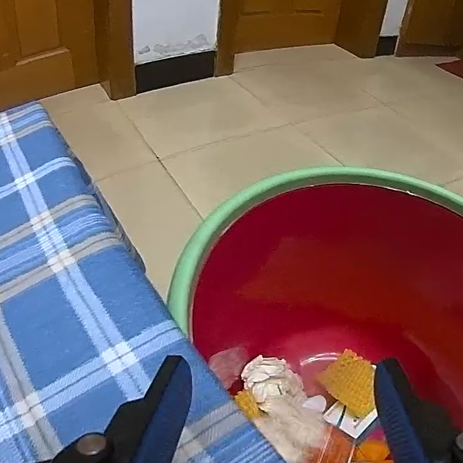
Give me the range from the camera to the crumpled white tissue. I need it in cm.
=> 39.4
